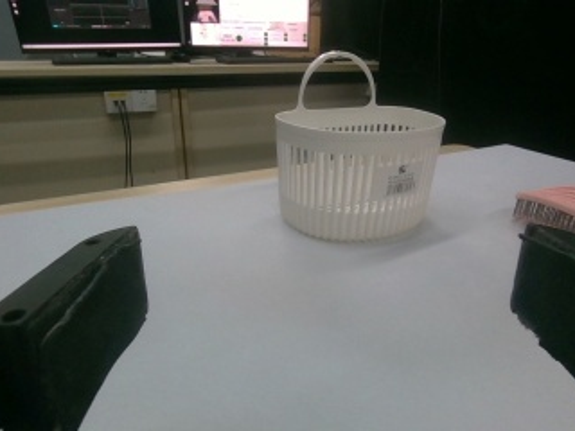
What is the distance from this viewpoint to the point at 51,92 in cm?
124.7

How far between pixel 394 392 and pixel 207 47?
5.924ft

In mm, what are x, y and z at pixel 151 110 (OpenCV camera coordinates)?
(-487, -377, 1401)

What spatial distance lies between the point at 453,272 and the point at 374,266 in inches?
2.47

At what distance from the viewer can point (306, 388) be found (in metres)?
0.21

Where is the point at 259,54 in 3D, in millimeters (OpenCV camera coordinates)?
(-132, -761, 1844)

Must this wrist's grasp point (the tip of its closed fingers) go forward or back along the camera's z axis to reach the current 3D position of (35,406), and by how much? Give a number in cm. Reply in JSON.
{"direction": "back", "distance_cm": 5.6}

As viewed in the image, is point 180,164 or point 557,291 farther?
point 180,164

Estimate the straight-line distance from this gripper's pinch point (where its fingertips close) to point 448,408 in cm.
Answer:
14.1

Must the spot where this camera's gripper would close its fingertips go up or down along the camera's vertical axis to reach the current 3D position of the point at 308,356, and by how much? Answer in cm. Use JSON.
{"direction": "down", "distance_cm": 7.4}

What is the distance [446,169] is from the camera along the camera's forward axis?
0.55 metres

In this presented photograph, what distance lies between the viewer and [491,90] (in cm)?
105.3

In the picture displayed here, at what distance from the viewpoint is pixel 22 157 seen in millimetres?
1285

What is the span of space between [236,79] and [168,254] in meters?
1.31

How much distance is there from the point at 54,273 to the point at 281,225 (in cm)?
31.9

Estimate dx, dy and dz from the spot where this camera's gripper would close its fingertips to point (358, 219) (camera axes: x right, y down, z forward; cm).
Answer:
(5.2, -0.4, 22.8)

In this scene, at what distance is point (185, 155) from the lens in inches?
60.56

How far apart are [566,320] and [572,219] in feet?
1.14

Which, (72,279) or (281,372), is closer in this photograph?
(72,279)

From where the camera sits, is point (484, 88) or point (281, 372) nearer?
point (281, 372)

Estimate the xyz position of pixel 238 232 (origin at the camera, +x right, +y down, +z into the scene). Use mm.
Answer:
(-46, 16, 368)

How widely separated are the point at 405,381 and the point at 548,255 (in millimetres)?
160

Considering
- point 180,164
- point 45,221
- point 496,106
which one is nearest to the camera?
point 45,221

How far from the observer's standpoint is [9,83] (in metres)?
1.19

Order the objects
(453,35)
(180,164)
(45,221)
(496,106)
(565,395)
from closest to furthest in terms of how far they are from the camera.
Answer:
(565,395)
(45,221)
(496,106)
(453,35)
(180,164)

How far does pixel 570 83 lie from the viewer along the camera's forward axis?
86.9 cm

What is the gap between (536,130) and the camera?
95.5 centimetres
